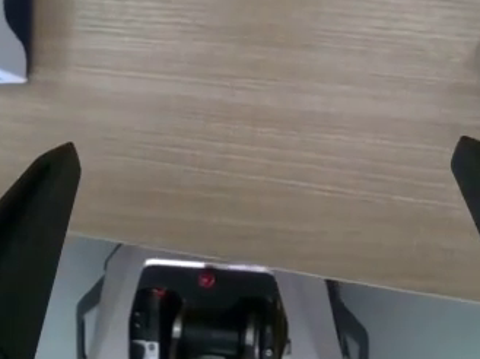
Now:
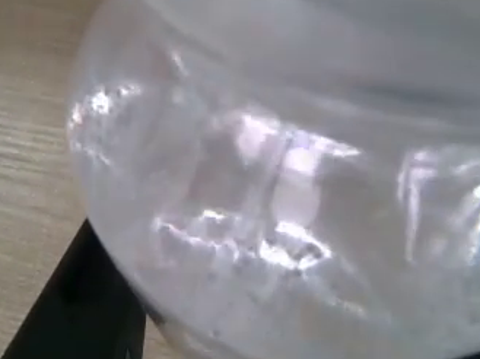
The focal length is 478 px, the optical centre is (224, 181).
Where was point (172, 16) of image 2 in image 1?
out of view
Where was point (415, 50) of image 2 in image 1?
out of view
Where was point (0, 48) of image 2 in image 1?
out of view
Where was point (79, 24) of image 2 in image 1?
out of view
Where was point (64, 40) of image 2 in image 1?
out of view
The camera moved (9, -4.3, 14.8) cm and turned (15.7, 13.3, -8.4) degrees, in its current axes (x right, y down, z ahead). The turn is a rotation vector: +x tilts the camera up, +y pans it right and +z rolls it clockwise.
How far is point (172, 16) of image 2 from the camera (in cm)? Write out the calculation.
In image 1: out of view, so can't triangulate
Depth by eye: about 23.2 cm
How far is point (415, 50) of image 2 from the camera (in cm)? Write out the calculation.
In image 1: out of view, so can't triangulate
Depth by eye: about 22.4 cm
